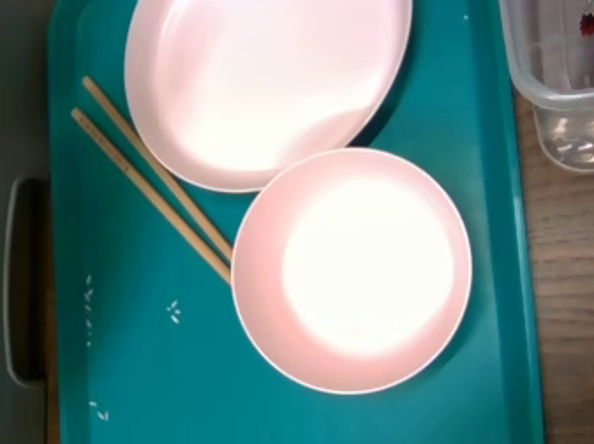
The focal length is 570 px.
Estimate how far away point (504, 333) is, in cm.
28.6
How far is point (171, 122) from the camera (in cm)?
37.8
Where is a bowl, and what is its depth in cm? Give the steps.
Location: (351, 263)
Edges: (351, 148), (351, 393)
Span in pixels = 393 - 148 = 245 px
Physical span ≈ 12.4 cm
Depth = focal length * physical span / span in pixels = 570 * 12.4 / 245 = 28.8 cm
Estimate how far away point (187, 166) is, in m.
0.36
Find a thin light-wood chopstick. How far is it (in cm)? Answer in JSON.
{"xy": [80, 117], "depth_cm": 41.8}
